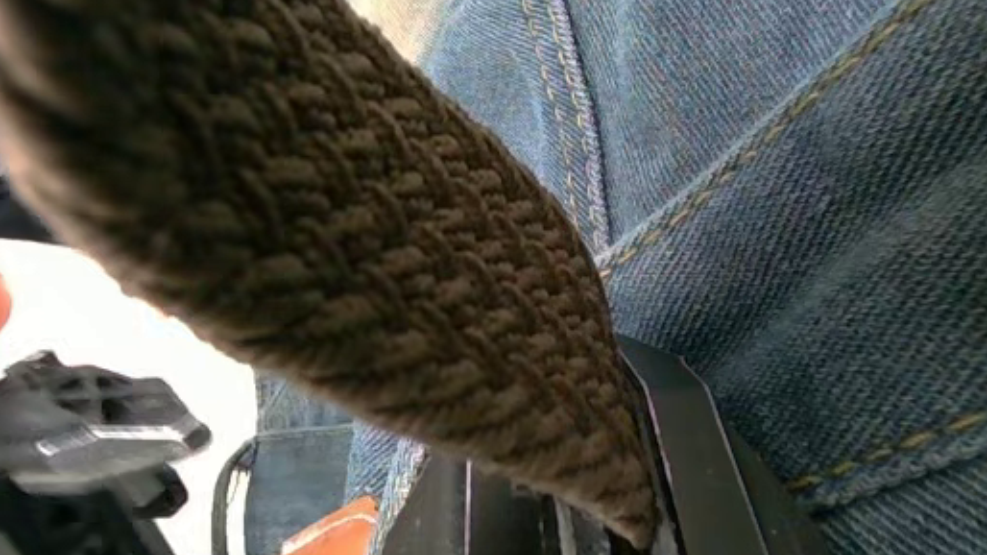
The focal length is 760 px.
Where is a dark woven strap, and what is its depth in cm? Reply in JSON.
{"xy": [189, 100], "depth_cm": 5.2}
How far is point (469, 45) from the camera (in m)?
0.15
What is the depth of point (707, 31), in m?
0.10
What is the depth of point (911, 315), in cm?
7.6
